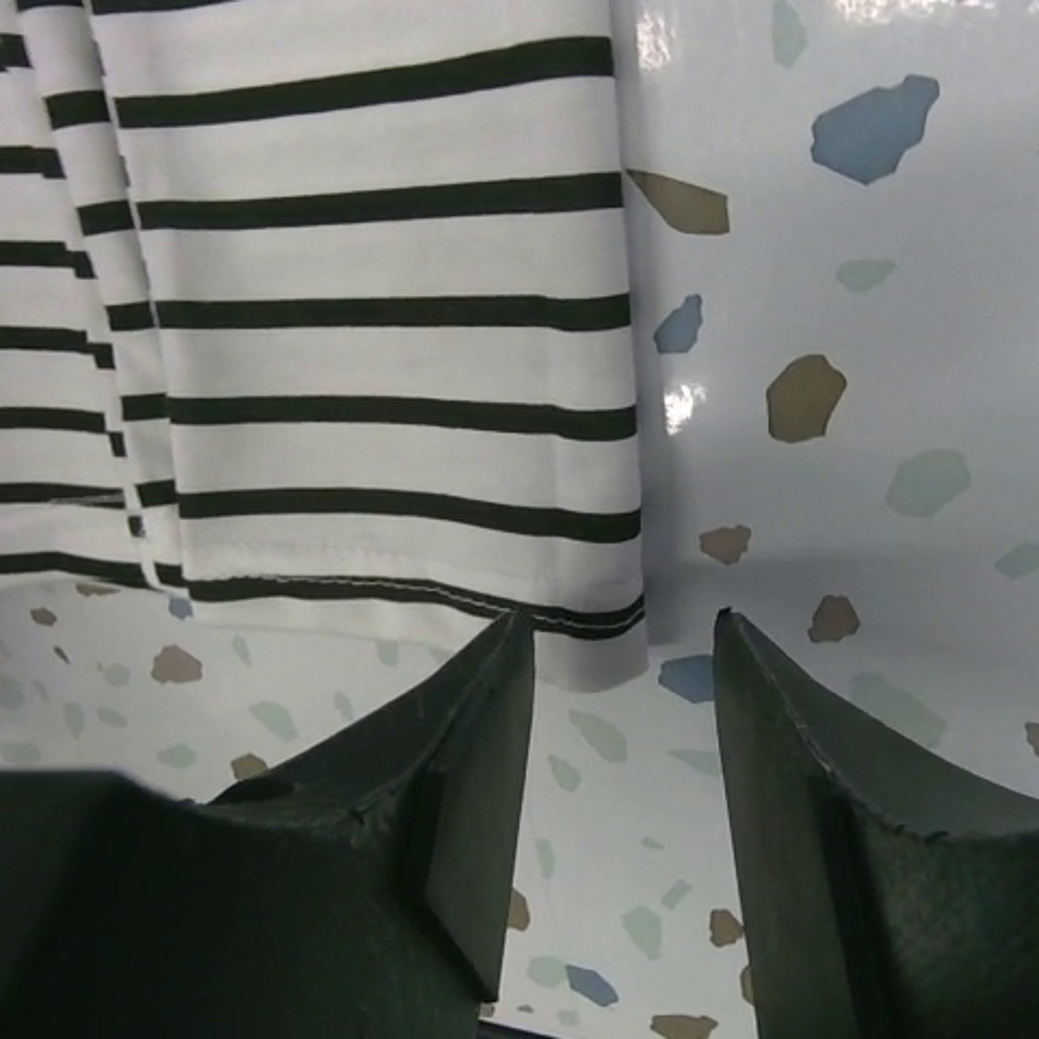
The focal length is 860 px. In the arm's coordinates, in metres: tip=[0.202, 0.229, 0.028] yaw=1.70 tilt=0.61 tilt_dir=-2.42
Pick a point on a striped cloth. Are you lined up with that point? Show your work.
Striped cloth: at (278, 345)
Going straight down, the gripper lands at: (646, 606)
Error right in the image ≈ -0.076 m
Error up in the image ≈ 0.045 m
Image right, in the arm's axes = (cos(yaw), sin(yaw)) = (cos(1.70), sin(1.70)) = (-0.129, 0.992)
Image up, in the arm's axes = (-sin(yaw), cos(yaw)) = (-0.992, -0.129)
Move = error right · image right + error up · image up = -0.076 · (-0.129, 0.992) + 0.045 · (-0.992, -0.129) = (-0.035, -0.081) m
Goal = tip + move = (0.202, 0.229) + (-0.035, -0.081) = (0.167, 0.148) m
Length of the move = √((-0.035)² + (-0.081)²) = 0.088 m
Lined up (within 0.02 m)? 0.088 ≥ 0.02, so no
